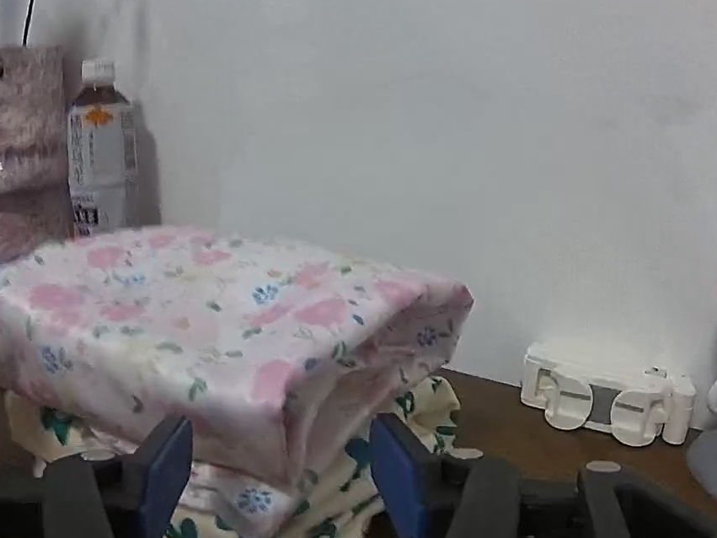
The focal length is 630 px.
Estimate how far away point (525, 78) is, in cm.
34.4
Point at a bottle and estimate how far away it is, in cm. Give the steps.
Position in the image: (102, 129)
Edge pixels: (67, 148), (135, 146)
Size in the image = √((135 - 67)² + (148 - 146)²) = 68 px
Physical size ≈ 6.1 cm
Depth = focal length × physical size / size in the image = 630 × 6.1 / 68 = 56.5 cm
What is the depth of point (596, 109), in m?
0.32
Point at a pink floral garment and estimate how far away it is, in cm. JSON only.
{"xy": [280, 346], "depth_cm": 17.7}
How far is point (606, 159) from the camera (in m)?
0.32
